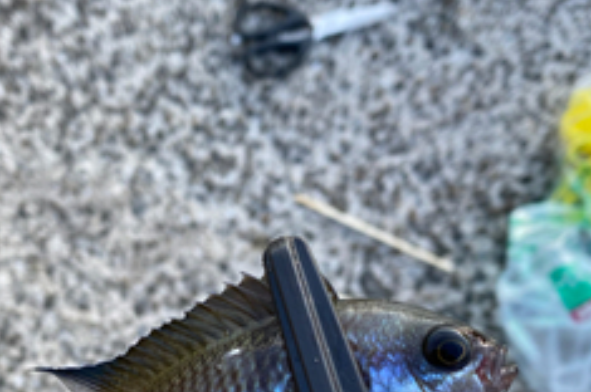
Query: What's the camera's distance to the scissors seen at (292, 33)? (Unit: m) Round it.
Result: 1.00m
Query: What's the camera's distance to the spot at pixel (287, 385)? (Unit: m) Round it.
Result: 0.56m
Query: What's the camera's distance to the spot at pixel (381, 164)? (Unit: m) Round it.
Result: 1.03m
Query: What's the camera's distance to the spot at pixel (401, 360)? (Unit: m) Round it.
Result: 0.55m
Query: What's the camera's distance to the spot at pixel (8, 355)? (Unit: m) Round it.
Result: 0.93m
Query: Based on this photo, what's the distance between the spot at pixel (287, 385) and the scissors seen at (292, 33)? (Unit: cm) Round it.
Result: 56cm
